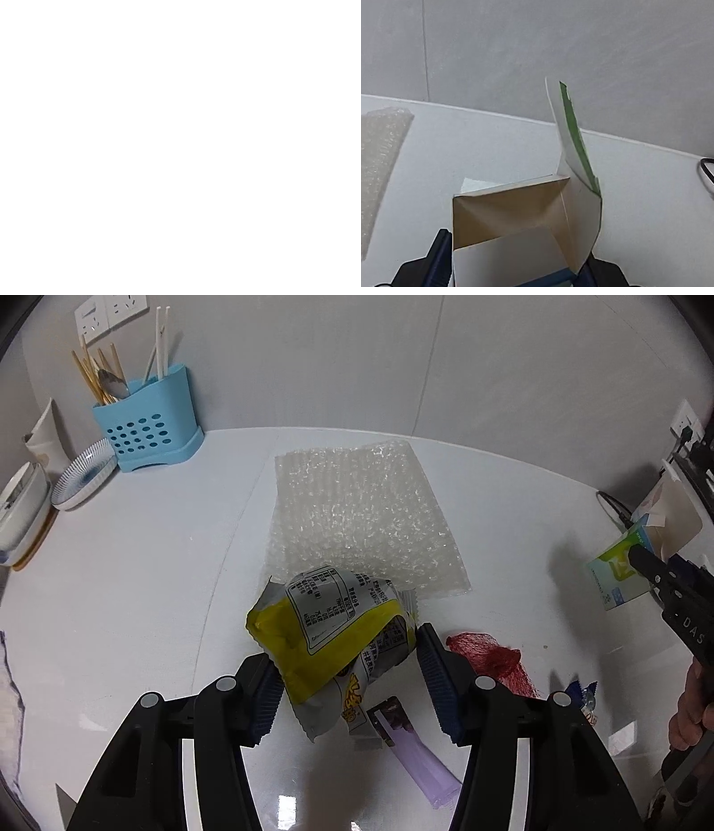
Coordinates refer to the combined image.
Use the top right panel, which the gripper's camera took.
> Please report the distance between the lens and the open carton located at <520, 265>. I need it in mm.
Maybe 92 millimetres.
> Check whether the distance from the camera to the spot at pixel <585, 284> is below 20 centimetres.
yes
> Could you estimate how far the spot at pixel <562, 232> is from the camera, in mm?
It's 101 millimetres away.
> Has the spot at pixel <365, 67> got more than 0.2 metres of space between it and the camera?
yes
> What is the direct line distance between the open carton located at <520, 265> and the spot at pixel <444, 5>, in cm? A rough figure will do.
It's about 32 centimetres.
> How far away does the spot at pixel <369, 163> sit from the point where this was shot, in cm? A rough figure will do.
Its depth is about 30 centimetres.
